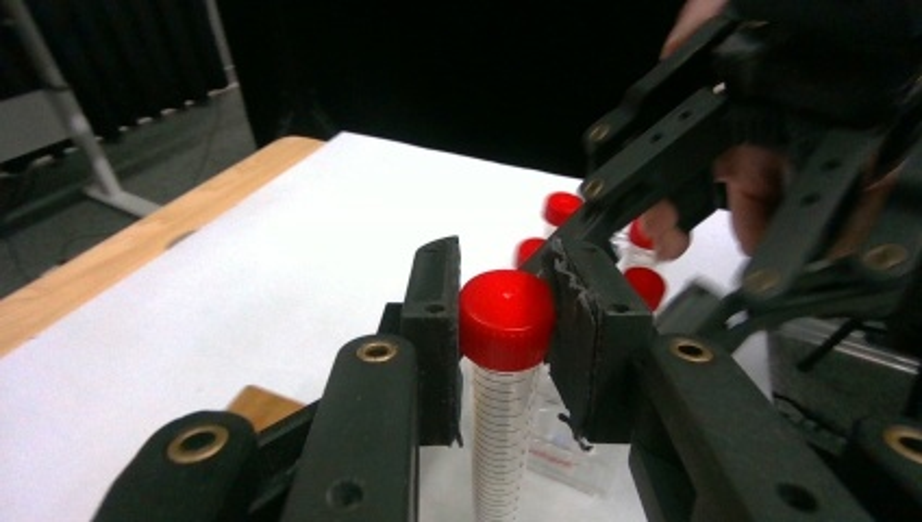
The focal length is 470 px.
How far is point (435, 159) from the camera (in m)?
0.57
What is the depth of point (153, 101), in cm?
209.8
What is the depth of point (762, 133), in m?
0.14
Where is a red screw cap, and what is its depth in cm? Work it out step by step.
Position in the image: (507, 299)
Edge pixels: (506, 270), (506, 370)
Apparent size = 370 - 270 = 100 px
True size ≈ 2.0 cm
Depth = focal length × true size / apparent size = 470 × 2.0 / 100 = 9.4 cm
